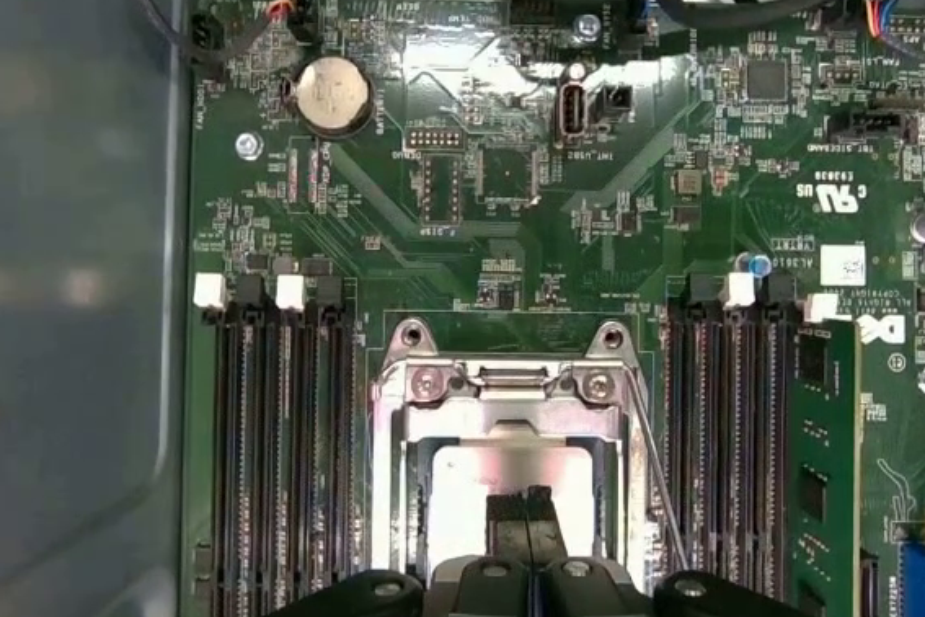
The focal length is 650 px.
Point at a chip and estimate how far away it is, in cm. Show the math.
Pixel: (765, 74)
Opposite edges: (746, 80), (787, 80)
Size in the image = 787 - 746 = 41 px
Physical size ≈ 1.2 cm
Depth = focal length × physical size / size in the image = 650 × 1.2 / 41 = 19.0 cm
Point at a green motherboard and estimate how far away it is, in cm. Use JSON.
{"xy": [544, 168], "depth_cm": 18.3}
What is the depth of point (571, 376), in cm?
17.7
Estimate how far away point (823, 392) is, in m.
0.16
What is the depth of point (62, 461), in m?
0.13
